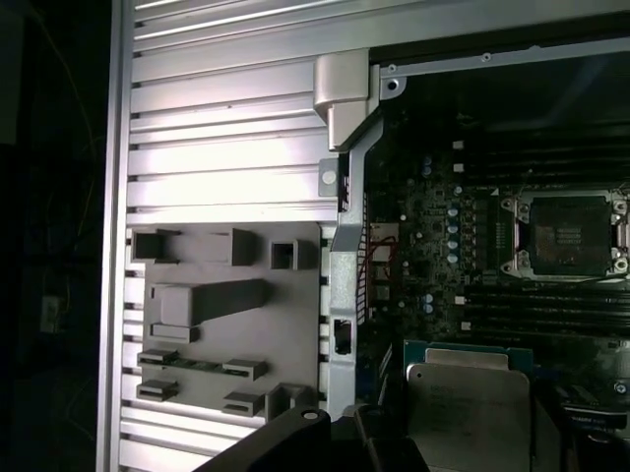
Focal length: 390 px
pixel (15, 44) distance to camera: 57.9 in.
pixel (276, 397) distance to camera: 13.8 in.
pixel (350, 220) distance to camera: 8.7 in.
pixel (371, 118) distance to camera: 8.5 in.
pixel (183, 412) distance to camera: 16.0 in.
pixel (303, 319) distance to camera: 14.5 in.
